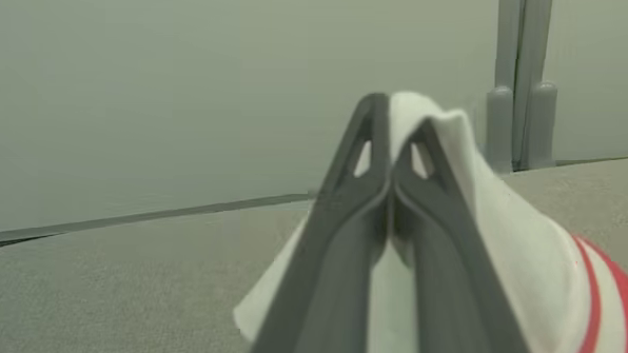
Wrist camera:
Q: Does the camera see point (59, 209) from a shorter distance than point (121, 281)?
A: No.
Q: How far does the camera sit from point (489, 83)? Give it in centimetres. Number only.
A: 73.8
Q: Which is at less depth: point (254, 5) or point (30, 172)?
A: point (254, 5)
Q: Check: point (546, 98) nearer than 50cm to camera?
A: No.
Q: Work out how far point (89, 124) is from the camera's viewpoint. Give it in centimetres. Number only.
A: 78.0
